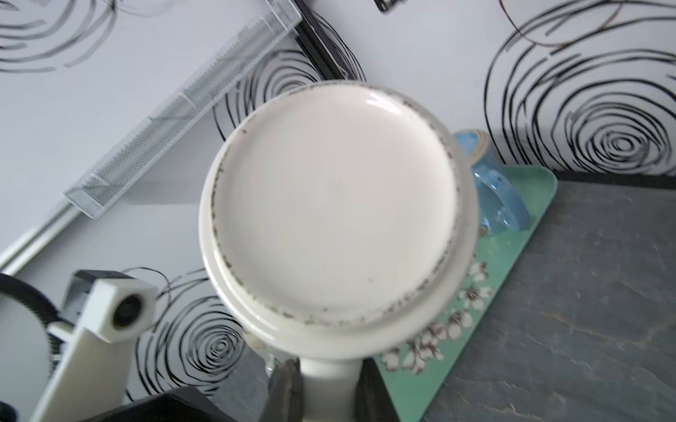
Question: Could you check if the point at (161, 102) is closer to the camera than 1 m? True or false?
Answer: true

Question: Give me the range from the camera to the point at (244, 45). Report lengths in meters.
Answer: 0.534 m

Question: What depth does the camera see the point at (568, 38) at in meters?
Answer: 0.341 m

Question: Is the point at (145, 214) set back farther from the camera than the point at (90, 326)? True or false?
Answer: true

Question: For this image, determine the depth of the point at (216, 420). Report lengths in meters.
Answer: 0.193 m

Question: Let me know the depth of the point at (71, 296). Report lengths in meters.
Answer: 0.184 m

